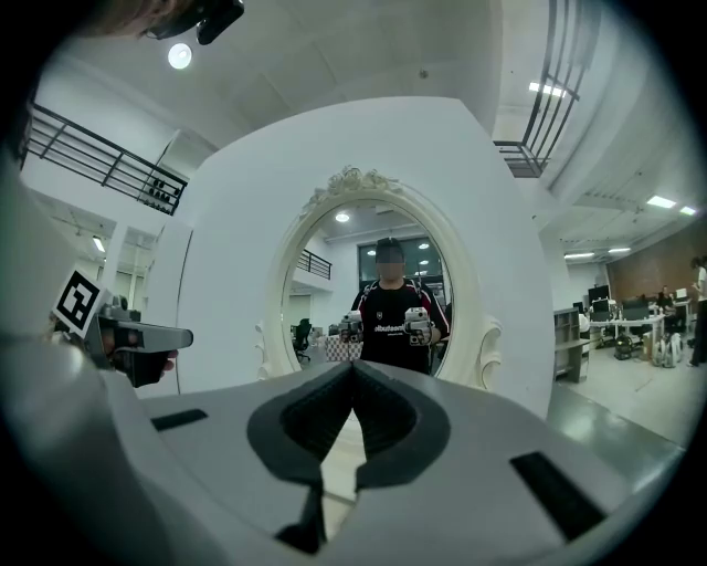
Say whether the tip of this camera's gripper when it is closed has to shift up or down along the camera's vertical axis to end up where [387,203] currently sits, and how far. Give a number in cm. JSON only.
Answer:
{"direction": "up", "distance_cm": 25.2}

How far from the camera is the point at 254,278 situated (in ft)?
1.821

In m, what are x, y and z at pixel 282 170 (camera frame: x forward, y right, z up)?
(0.617, -0.308, 0.481)

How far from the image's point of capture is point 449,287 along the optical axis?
1.063 ft

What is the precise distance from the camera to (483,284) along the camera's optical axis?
282 mm

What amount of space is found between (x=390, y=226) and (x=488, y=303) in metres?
0.289

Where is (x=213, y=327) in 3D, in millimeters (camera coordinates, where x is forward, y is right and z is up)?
(651, -670, -224)

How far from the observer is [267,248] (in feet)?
1.781

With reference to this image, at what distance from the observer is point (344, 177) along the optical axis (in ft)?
1.360

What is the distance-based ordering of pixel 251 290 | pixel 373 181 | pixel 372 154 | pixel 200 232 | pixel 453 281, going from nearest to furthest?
pixel 453 281 < pixel 373 181 < pixel 372 154 < pixel 251 290 < pixel 200 232

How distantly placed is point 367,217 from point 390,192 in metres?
0.096

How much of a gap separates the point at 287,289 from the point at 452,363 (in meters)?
0.466

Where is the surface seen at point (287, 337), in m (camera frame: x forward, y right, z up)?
(0.460, -0.192, -0.167)

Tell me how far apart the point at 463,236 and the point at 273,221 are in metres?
0.589

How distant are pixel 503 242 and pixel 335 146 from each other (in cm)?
62.1

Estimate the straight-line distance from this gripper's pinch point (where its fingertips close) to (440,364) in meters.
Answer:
0.292

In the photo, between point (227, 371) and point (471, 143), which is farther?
point (227, 371)

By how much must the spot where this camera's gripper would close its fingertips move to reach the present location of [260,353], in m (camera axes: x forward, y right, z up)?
(0.356, -0.285, -0.174)

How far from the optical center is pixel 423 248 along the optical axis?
0.372m

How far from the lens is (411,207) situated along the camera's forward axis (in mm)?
353

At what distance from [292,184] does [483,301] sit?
27.06 inches

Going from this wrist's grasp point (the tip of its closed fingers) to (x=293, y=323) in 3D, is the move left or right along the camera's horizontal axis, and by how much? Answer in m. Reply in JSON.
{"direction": "left", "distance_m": 0.173}

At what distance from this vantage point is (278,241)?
522 millimetres

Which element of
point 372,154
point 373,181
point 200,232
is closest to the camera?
point 373,181

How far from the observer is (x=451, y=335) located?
0.297m

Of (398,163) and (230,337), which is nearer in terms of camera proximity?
(398,163)

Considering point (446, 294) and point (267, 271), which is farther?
point (267, 271)
